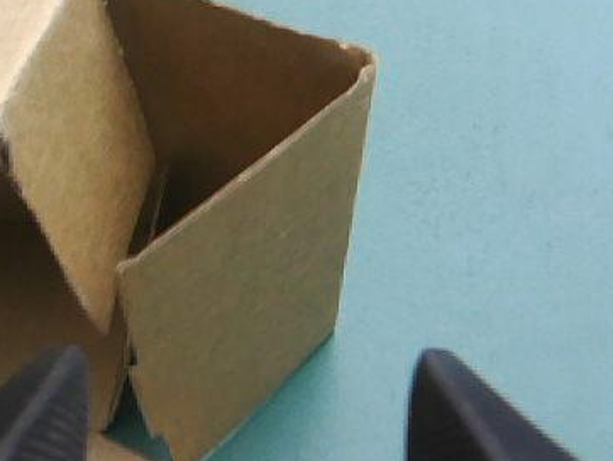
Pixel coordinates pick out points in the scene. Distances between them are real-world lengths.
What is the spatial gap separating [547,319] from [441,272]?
2.10 inches

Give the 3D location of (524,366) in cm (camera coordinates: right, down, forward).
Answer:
(9.9, 6.2, 40.1)

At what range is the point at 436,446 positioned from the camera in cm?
10.9

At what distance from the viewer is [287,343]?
35.4cm

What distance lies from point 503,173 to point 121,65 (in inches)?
9.01

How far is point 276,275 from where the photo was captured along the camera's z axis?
0.980 feet

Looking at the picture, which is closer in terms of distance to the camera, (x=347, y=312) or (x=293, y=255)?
(x=293, y=255)

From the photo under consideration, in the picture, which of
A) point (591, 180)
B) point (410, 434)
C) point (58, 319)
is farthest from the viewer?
point (591, 180)

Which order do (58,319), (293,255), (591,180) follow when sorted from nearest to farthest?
(293,255) → (58,319) → (591,180)

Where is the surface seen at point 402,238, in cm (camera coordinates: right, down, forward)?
(4.8, 0.4, 43.3)

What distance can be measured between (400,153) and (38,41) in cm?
25.6

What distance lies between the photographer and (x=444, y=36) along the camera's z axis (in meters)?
0.507

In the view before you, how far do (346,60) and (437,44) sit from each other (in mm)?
246

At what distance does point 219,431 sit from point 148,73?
0.507 ft

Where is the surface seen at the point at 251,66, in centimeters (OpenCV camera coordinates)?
(-1.9, -5.8, 29.3)

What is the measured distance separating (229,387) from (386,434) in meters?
0.084

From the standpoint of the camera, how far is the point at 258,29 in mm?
275

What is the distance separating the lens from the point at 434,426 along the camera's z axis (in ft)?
0.360

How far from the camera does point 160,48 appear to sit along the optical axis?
303 millimetres

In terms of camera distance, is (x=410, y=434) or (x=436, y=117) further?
(x=436, y=117)

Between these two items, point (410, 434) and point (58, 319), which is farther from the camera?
point (58, 319)

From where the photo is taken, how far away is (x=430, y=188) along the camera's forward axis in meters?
0.449

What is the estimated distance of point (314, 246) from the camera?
30.8cm
